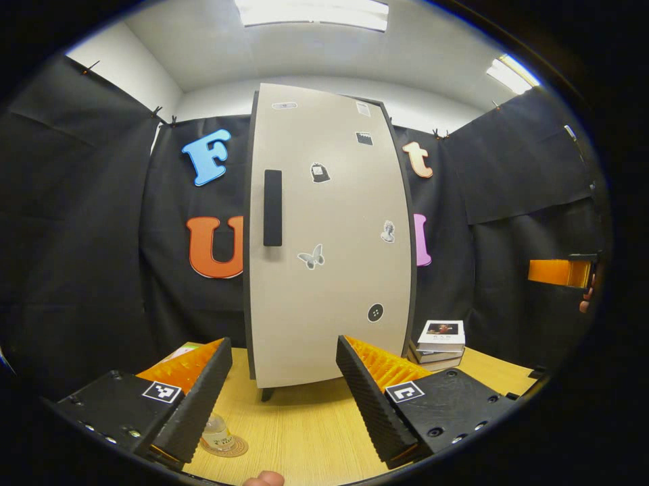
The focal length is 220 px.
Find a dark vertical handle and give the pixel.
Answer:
(272, 208)

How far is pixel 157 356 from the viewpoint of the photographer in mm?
661

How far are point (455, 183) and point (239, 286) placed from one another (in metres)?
1.353

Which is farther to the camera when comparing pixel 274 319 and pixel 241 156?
pixel 241 156

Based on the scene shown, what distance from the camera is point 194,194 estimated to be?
820 millimetres

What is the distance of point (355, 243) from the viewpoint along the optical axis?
16.01 inches

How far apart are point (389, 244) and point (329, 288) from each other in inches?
6.61

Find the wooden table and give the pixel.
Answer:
(306,438)

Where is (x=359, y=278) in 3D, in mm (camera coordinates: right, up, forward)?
(67, -76, 404)

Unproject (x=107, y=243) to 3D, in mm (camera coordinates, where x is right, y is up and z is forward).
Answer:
(-811, 1, 511)

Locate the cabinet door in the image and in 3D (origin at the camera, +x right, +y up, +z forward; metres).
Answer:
(326, 243), at (0.004, -0.001, 0.382)

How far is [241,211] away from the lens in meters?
0.847

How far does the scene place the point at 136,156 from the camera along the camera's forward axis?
61.5cm

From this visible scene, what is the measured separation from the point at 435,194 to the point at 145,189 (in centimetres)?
148.4

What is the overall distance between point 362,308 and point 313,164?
0.327 meters

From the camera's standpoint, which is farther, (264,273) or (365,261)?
(365,261)

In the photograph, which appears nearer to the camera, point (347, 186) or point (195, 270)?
point (347, 186)

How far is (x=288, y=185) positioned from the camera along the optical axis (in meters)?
0.362

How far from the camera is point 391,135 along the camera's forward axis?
1.636 ft

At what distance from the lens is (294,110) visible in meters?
0.387

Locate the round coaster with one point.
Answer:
(228, 447)
